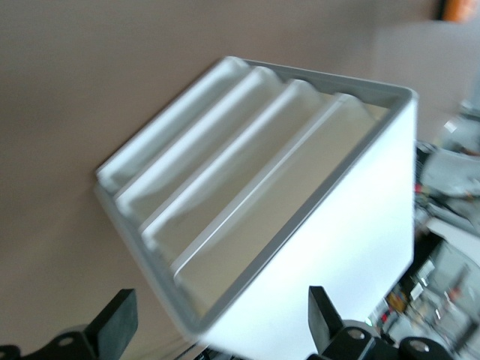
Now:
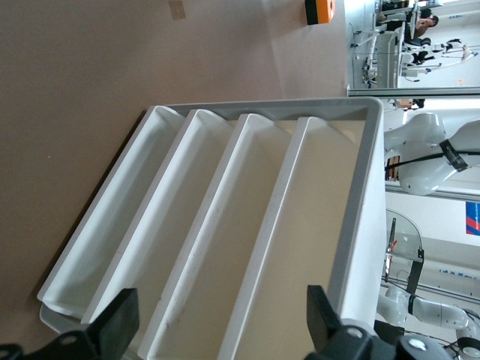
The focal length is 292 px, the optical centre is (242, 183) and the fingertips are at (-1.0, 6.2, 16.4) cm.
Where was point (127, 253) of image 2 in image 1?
[160, 162]
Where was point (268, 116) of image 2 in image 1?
[315, 85]
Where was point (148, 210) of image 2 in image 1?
[189, 134]
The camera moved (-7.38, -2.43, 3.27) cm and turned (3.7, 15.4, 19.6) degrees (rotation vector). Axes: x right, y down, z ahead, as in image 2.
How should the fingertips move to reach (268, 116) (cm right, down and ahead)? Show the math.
Match in image 1: (315, 85)
Lens distortion: small
With the camera's turn undone = (315, 85) rotated by (-3.7, -15.4, -19.6) degrees = (203, 102)
Disparity in x = 203 − 268 = -65 px
Pixels from centre = 203 − 242 = -39 px
Depth = (focal length × move right − pixels from centre × move ahead) ÷ disparity = (292 × (-7.38) − (-39) × 3.27) ÷ (-65) = (-2154.96 − (-127.53)) ÷ (-65) = -2027.43 ÷ (-65) = 31.2 cm
Right of the camera = (x − centre x) × depth ÷ focal length = (268 − 242) × 31.2 ÷ 292 = 2.8 cm
Down from the camera = (y − centre y) × depth ÷ focal length = (116 − 183) × 31.2 ÷ 292 = -7.2 cm
Offset = (right, down, depth) − fingertips = (2.8, -7.2, 31.2) − (-1.0, 6.2, 16.4) = (3.8, -13.4, 14.8) cm
Between the fingers? no
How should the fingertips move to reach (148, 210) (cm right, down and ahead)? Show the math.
Match in image 1: (189, 134)
Lens distortion: small
With the camera's turn undone = (189, 134) rotated by (-3.7, -15.4, -19.6) degrees = (92, 186)
Disparity in x = 92 − 148 = -56 px
Pixels from centre = 92 − 242 = -150 px
Depth = (focal length × move right − pixels from centre × move ahead) ÷ disparity = (292 × (-7.38) − (-150) × 3.27) ÷ (-56) = (-2154.96 − (-490.5)) ÷ (-56) = -1664.46 ÷ (-56) = 29.7 cm
Right of the camera = (x − centre x) × depth ÷ focal length = (148 − 242) × 29.7 ÷ 292 = -9.6 cm
Down from the camera = (y − centre y) × depth ÷ focal length = (210 − 183) × 29.7 ÷ 292 = 2.7 cm
Offset = (right, down, depth) − fingertips = (-9.6, 2.7, 29.7) − (-1.0, 6.2, 16.4) = (-8.6, -3.5, 13.3) cm
Between the fingers? no
